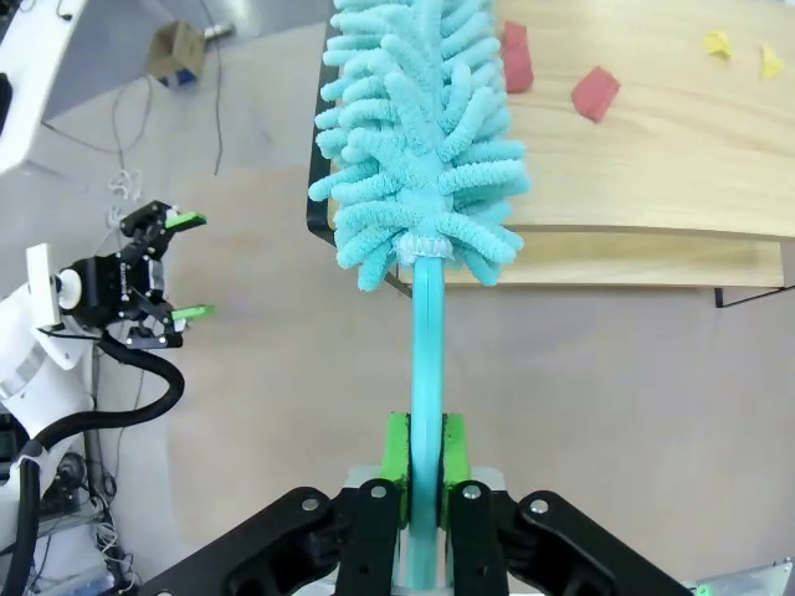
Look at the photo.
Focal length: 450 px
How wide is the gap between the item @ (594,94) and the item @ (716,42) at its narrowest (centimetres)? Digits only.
7.5
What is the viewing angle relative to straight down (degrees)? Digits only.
14
